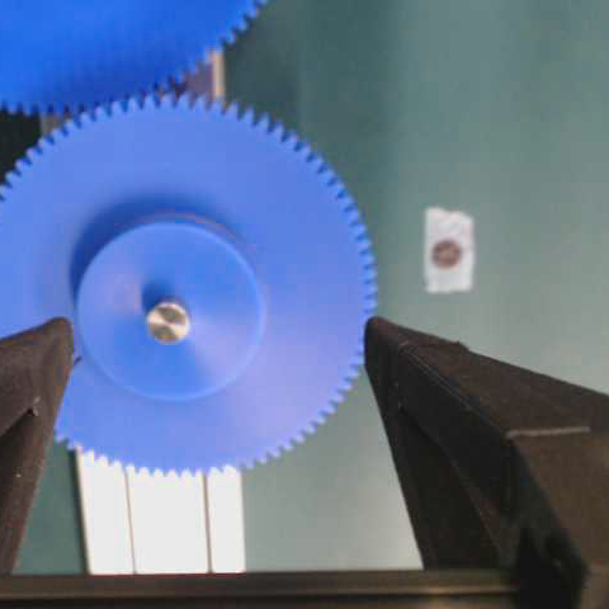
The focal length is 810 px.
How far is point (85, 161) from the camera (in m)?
0.239
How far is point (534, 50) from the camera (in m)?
0.290
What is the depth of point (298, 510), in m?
0.343
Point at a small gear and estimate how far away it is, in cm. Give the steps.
Pixel: (201, 248)
Edges: (62, 127), (298, 442)
Apparent span = sqrt((298 - 62)^2 + (442 - 127)^2) = 394 px
Physical span: about 12.4 cm
Distance = focal length * physical span / apparent span = 810 * 12.4 / 394 = 25.5 cm
